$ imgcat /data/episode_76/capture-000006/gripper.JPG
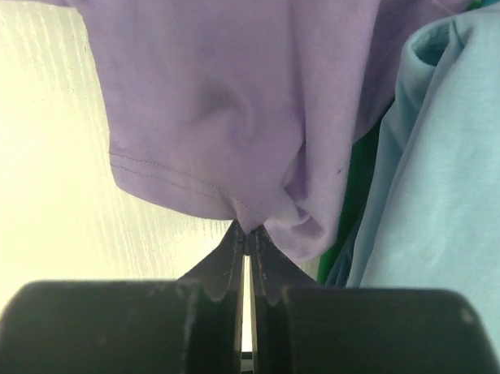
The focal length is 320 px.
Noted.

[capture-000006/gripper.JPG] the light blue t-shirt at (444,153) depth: 10.7 centimetres
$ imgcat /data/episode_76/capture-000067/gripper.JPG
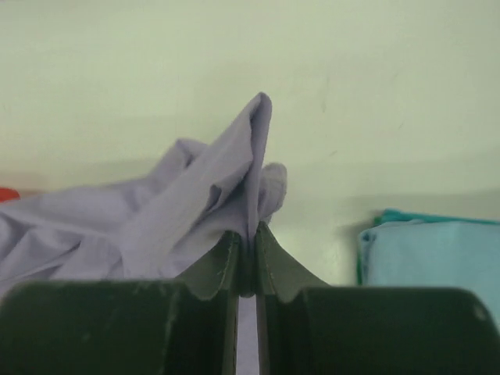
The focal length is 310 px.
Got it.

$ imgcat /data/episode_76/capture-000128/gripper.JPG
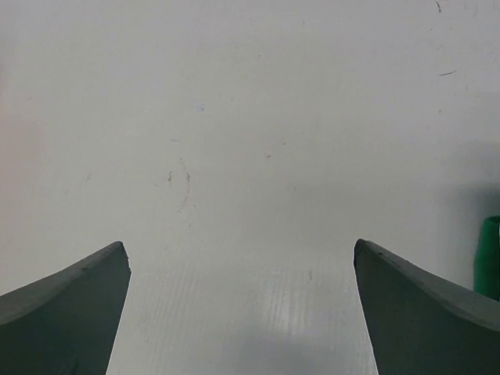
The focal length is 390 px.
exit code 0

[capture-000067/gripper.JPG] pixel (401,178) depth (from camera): 39.2 centimetres
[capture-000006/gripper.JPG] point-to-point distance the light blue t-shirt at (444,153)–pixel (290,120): 6.4 centimetres
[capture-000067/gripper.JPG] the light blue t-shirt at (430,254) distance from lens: 30.1 centimetres
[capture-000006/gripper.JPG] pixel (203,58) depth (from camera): 14.1 centimetres
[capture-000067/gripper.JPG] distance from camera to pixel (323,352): 2.8 centimetres
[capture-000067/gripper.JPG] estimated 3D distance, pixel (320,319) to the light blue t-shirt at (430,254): 32.5 centimetres
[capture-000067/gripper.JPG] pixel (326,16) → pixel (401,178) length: 27.7 centimetres
